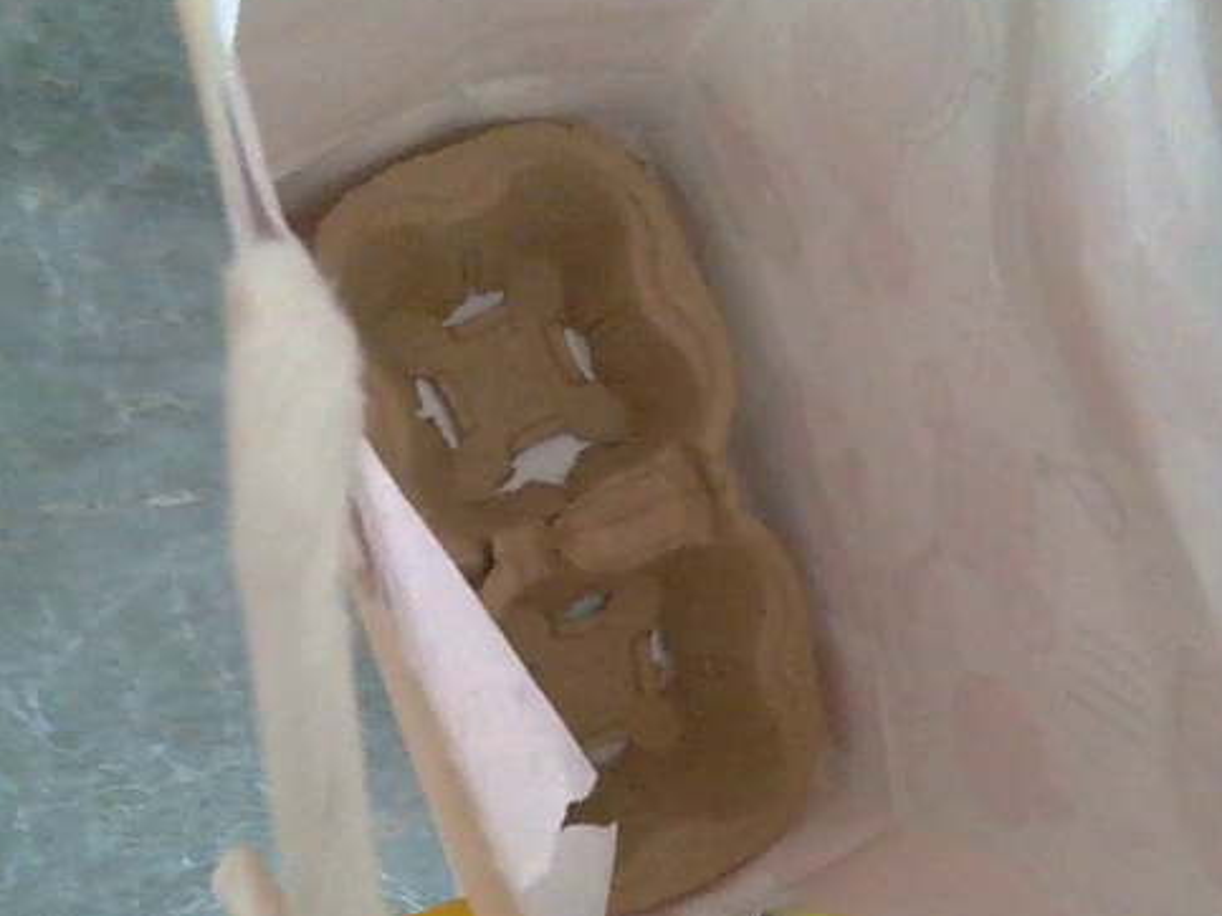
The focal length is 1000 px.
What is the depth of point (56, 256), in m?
0.266
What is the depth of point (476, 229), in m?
0.254
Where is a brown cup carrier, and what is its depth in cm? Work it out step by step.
Position in the image: (512, 272)
Edge pixels: (438, 150), (766, 843)
Size in pixels = √((766 − 438)² + (843 − 150)²) = 767 px
Actual size ≈ 20.0 cm
Distance from the camera = focal length × actual size / size in pixels = 1000 × 20.0 / 767 = 26.1 cm
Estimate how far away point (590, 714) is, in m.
0.286
